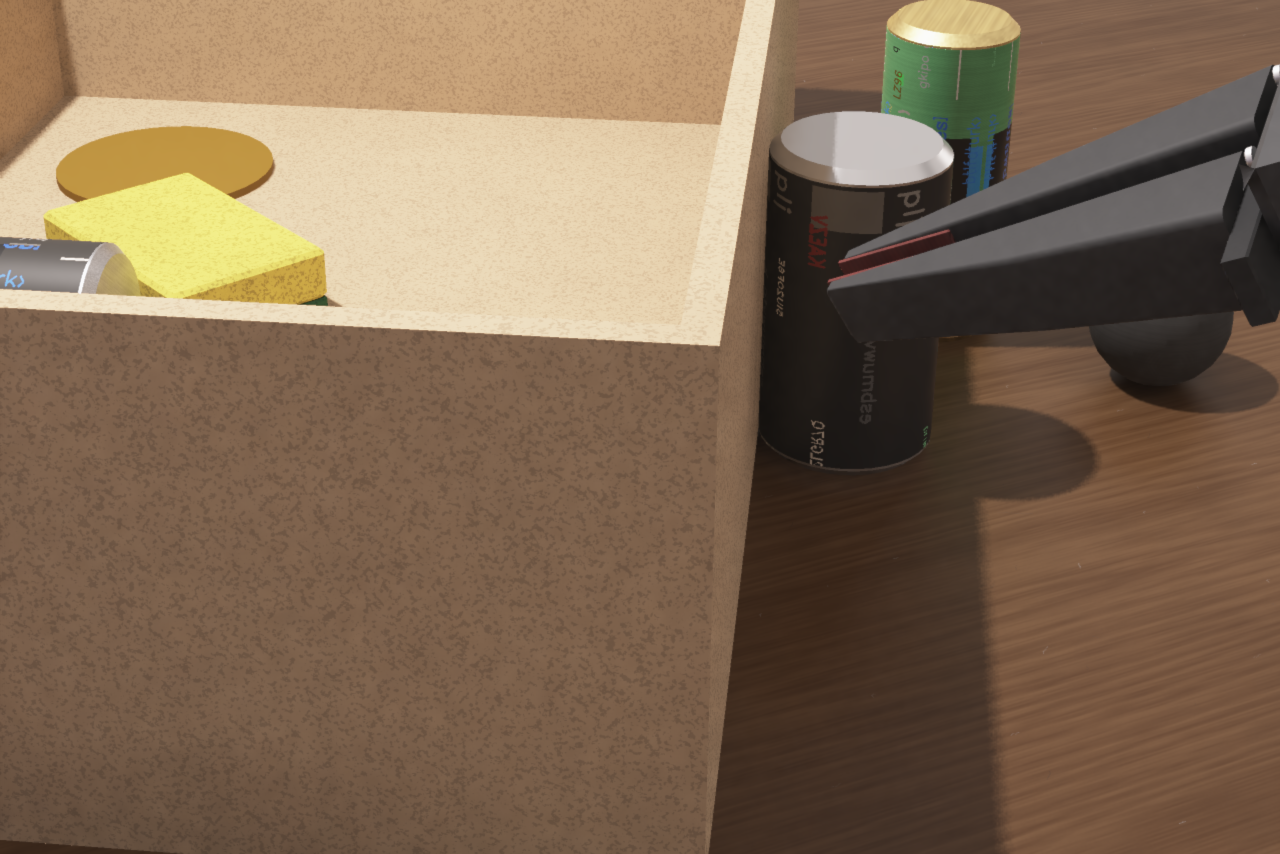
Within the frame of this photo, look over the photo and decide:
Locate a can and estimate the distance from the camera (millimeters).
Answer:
(804, 338), 768 millimeters

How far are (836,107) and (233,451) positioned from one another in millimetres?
661

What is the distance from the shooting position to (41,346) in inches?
20.77

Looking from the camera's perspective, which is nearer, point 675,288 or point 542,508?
point 542,508

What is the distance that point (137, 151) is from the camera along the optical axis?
3.465ft

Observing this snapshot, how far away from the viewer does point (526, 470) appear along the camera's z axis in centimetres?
53.0

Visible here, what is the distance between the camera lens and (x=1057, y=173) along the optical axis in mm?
493

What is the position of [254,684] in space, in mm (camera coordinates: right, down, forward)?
(-104, 69, 571)

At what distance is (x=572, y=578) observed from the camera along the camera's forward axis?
1.785ft

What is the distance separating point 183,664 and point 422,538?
81 mm

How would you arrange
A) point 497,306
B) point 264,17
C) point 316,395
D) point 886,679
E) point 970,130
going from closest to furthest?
point 316,395, point 886,679, point 970,130, point 497,306, point 264,17

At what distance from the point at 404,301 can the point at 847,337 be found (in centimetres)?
23.5

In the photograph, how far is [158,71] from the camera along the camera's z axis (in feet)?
3.689

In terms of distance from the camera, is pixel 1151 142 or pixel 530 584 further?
pixel 530 584

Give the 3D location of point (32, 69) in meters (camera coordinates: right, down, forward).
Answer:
(-0.312, -0.184, 1.090)

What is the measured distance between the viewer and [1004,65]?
2.744ft

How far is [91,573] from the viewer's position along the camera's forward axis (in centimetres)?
55.9

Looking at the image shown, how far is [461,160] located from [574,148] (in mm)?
59

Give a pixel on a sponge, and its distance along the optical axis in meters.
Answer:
[197, 244], 0.897 meters
